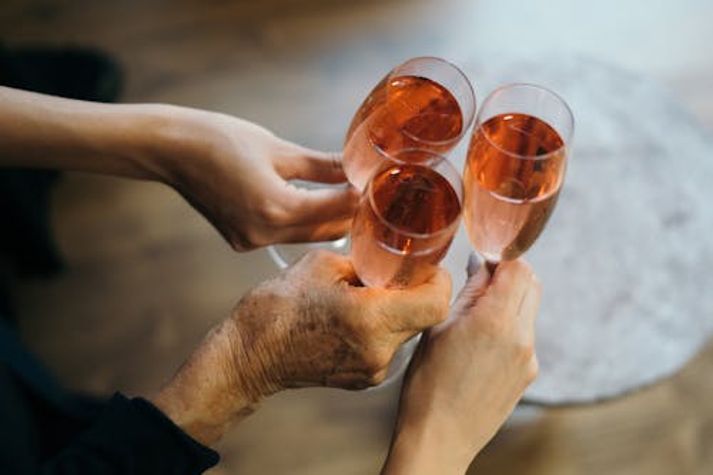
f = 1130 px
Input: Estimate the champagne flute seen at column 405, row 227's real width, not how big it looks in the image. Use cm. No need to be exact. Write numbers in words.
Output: five centimetres
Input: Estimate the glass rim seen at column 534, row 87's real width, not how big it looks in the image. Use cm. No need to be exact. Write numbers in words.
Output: five centimetres
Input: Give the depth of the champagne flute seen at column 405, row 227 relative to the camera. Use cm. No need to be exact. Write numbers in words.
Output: fifty-nine centimetres
